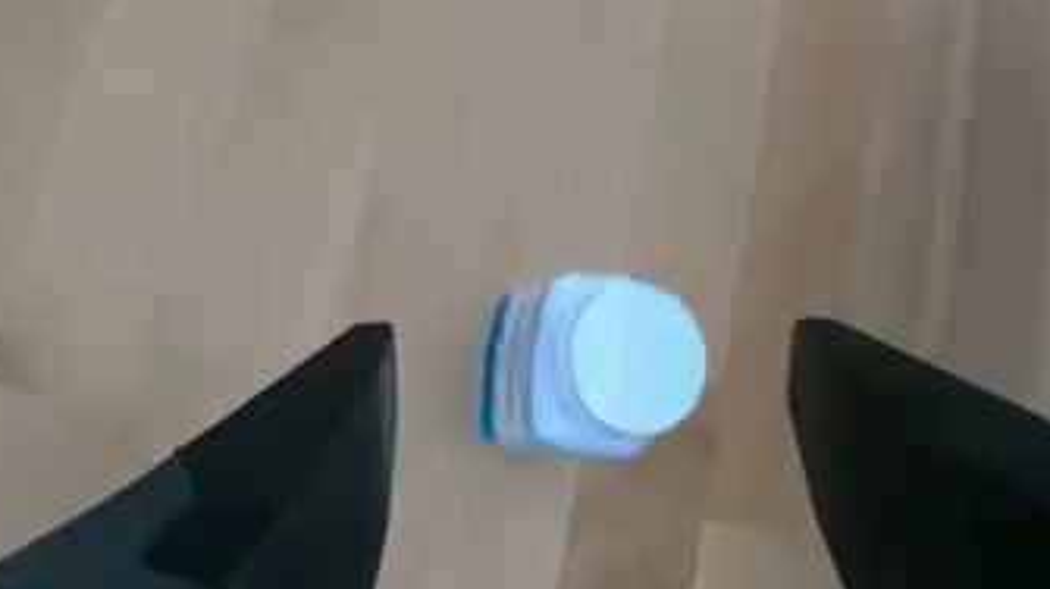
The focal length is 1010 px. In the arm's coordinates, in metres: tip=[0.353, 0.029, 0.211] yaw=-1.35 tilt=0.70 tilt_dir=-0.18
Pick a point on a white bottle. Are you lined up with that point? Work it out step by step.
White bottle: at (590, 368)
Going straight down, the gripper lands at: (312, 437)
Gap right in the image ≈ 0.057 m
Gap up in the image ≈ 0.015 m
Image right, in the arm's axes = (cos(yaw), sin(yaw)) = (cos(-1.35), sin(-1.35)) = (0.219, -0.976)
Image up, in the arm's axes = (-sin(yaw), cos(yaw)) = (0.976, 0.219)
Move = gap right × image right + gap up × image up = 0.057 × (0.219, -0.976) + 0.015 × (0.976, 0.219) = (0.027, -0.052) m
Goal = tip + move = (0.353, 0.029) + (0.027, -0.052) = (0.380, -0.023) m
Distance to move = √(0.027² + (-0.052)²) = 0.059 m
Lined up (within 0.02 m)? 0.059 ≥ 0.02, so no
